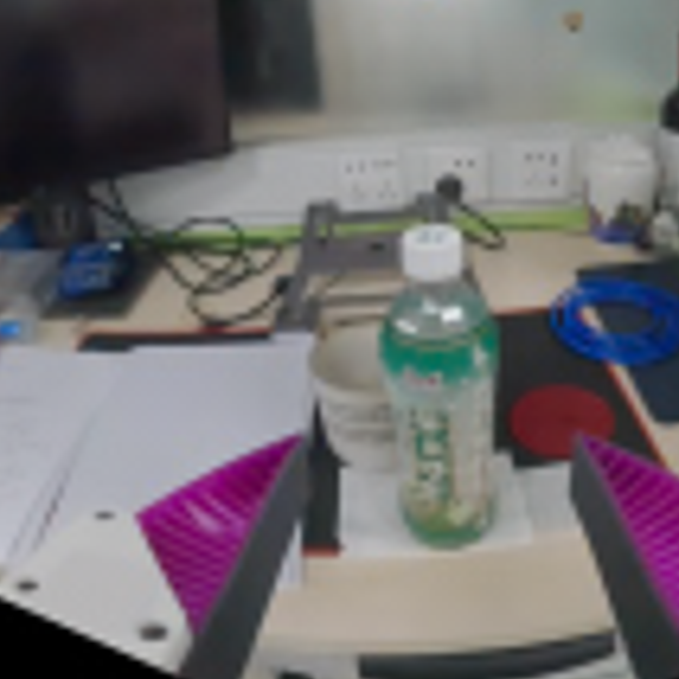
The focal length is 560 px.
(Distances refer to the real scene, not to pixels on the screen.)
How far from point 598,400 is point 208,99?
0.558 meters

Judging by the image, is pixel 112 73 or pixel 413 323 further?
pixel 112 73

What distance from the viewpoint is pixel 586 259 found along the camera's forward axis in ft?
2.144

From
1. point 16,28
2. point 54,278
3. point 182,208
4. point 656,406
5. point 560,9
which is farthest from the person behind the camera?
point 182,208

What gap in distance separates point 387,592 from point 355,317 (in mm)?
332

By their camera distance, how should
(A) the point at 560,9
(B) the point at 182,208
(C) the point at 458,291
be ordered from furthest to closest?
1. (B) the point at 182,208
2. (A) the point at 560,9
3. (C) the point at 458,291

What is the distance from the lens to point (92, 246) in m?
0.738

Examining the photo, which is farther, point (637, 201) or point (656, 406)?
point (637, 201)

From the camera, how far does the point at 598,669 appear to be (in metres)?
0.316

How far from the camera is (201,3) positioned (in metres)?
0.571

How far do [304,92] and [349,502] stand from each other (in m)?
0.544

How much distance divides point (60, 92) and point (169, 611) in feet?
2.288

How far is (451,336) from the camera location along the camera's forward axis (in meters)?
0.259

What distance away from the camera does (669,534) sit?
9.6cm

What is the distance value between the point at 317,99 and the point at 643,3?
1.559 ft

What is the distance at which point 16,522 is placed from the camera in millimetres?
396

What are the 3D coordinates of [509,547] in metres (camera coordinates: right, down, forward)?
(0.106, 0.144, 0.347)

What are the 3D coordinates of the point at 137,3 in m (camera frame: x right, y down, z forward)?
(-0.262, -0.382, 0.555)

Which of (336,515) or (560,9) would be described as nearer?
(336,515)

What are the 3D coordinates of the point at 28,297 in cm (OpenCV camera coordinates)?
(-40.4, -3.1, 64.2)

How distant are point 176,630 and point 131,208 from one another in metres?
0.809

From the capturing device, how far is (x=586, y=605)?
0.295 metres

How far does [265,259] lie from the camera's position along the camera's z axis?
76.6 cm
